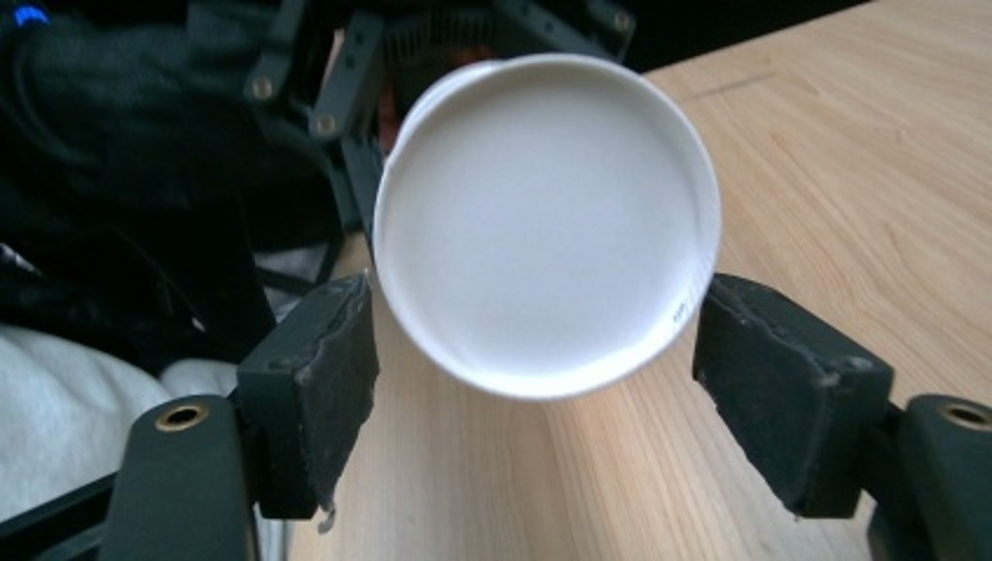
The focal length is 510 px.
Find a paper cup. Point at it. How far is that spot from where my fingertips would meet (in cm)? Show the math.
Where the fingertips would meet: at (534, 319), depth ≈ 11.2 cm
Paper cup: at (546, 237), depth ≈ 9.1 cm
Forward = object depth − fingertip depth = 9.1 − 11.2 = -2.1 cm
Right of the fingertips ≈ 0.0 cm
Down from the fingertips ≈ -1.6 cm
Distance = √(forward² + right² + down²) = √((-2.1)² + 0.0² + (-1.6)²) = 2.6 cm
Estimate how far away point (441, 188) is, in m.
0.09
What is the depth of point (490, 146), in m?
0.09
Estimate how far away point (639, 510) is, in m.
0.21
